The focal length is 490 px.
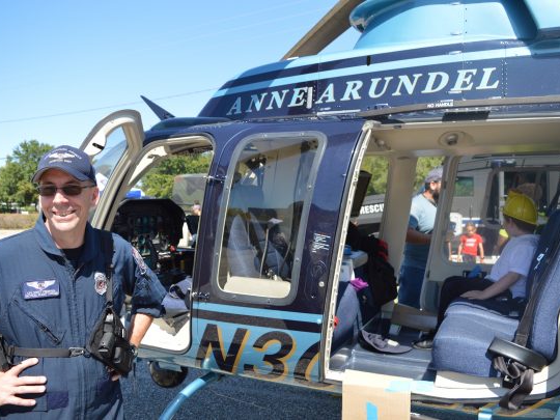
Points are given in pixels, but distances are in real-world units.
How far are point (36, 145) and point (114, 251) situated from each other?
6989 centimetres

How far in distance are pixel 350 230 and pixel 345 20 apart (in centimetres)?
195

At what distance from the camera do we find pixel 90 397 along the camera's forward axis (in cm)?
178

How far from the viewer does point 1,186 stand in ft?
180

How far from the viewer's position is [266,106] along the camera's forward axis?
3.45m

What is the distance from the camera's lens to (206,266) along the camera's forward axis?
2903mm

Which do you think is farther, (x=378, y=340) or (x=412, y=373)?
(x=378, y=340)

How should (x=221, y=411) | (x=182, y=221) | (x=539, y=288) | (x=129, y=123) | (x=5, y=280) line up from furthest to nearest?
(x=182, y=221) > (x=221, y=411) > (x=129, y=123) > (x=539, y=288) > (x=5, y=280)

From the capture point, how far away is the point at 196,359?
2.95 meters

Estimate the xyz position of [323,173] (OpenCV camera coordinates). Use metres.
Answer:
(0.24, -0.20, 2.72)

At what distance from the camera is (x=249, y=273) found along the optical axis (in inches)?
117

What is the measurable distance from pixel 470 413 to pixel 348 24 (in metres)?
3.50

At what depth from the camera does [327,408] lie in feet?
13.4

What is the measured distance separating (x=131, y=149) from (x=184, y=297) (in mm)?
1191

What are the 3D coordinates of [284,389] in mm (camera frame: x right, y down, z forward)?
(43, 1631, 4437)

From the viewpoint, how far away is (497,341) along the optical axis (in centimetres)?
251

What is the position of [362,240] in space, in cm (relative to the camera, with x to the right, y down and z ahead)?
(74, 27, 438)

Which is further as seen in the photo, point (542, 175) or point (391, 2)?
point (542, 175)

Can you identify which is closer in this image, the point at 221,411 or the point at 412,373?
the point at 412,373

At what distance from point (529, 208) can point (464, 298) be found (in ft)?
2.60

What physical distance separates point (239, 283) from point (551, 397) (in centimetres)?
172

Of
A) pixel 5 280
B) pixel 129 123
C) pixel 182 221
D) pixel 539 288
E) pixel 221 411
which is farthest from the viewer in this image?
pixel 182 221

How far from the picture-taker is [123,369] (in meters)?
1.90
